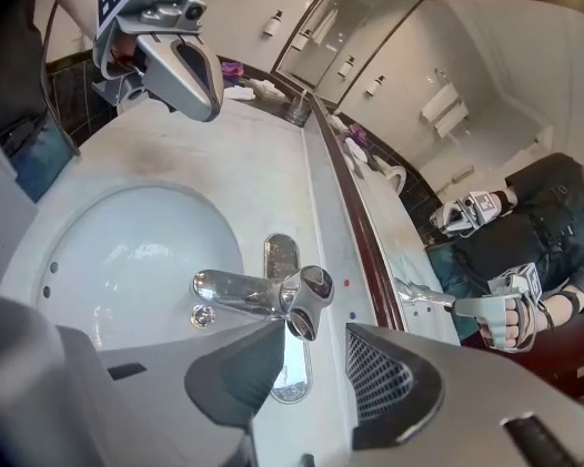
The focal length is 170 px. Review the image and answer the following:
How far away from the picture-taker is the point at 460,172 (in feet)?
3.349

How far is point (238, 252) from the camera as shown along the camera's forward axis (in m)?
0.280

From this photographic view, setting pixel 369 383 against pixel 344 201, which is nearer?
pixel 369 383

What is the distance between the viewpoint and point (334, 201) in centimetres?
34.3

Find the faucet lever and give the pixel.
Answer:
[311,283]

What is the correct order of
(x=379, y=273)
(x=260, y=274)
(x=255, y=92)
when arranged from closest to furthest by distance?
(x=379, y=273), (x=260, y=274), (x=255, y=92)

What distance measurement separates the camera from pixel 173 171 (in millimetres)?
301

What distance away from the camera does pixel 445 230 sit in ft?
1.022

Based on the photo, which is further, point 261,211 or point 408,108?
point 408,108

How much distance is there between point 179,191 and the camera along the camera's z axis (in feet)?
0.992

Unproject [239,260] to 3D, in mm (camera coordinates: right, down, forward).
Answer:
(-88, 44, 275)

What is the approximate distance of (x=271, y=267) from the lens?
0.278 meters

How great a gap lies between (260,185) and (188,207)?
16.1 centimetres

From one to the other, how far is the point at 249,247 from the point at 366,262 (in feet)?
0.630

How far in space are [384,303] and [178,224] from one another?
0.370 m

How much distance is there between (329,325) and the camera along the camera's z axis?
26.0 centimetres

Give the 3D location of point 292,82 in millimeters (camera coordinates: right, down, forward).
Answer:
(-22, -851, 767)

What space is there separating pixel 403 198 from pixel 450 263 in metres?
1.374
